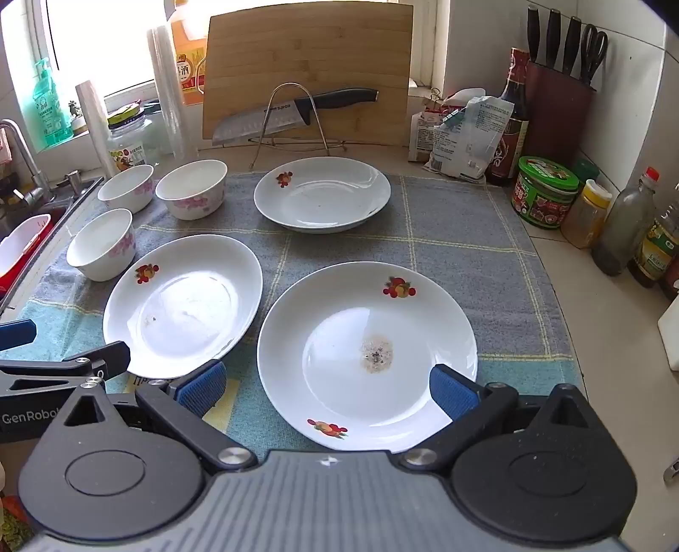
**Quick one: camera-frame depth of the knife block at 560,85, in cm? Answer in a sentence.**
Looking through the camera, the knife block at 560,85 is about 31.5cm away.

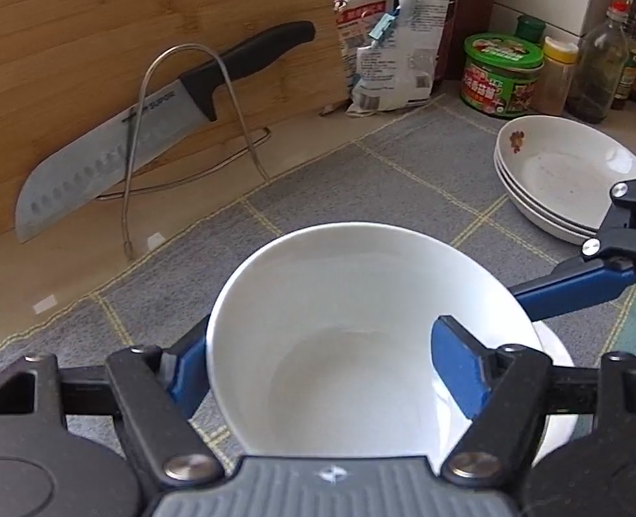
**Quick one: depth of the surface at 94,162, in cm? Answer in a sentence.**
Looking through the camera, the surface at 94,162 is about 32.8cm away.

